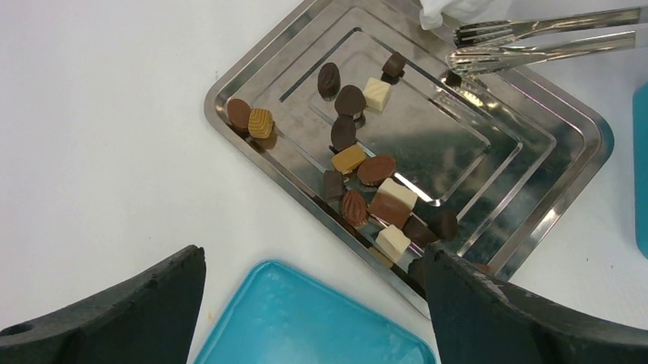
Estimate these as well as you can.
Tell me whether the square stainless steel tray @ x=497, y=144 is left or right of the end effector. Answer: right
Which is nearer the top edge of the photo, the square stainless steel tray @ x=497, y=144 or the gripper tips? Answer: the square stainless steel tray @ x=497, y=144
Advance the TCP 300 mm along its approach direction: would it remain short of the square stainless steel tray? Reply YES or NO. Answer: NO
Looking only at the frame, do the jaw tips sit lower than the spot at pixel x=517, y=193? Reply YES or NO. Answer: YES
